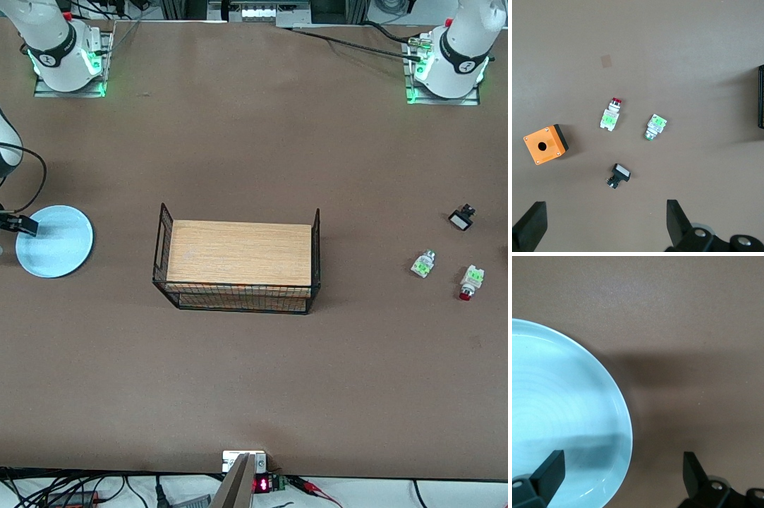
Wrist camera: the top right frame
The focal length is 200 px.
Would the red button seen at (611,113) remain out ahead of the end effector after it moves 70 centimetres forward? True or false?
false
